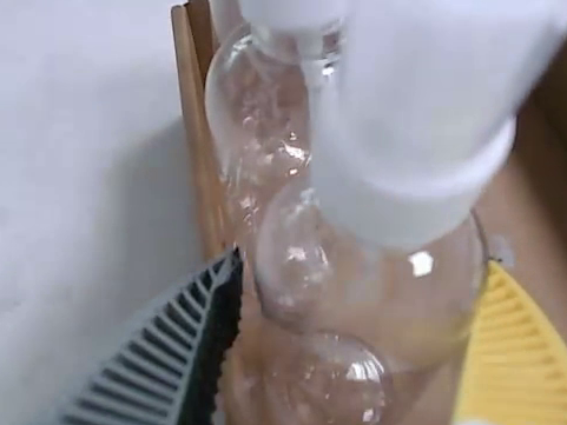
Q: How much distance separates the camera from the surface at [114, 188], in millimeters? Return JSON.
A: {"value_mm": 214}
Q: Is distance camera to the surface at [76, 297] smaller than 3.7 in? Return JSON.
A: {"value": false}
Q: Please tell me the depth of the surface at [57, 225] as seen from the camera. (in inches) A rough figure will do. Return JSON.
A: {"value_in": 8}
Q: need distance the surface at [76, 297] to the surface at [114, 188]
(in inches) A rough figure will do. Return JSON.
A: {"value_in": 2}
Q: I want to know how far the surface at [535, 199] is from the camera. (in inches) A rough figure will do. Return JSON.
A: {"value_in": 8}
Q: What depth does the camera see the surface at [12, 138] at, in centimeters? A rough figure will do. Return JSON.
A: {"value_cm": 23}
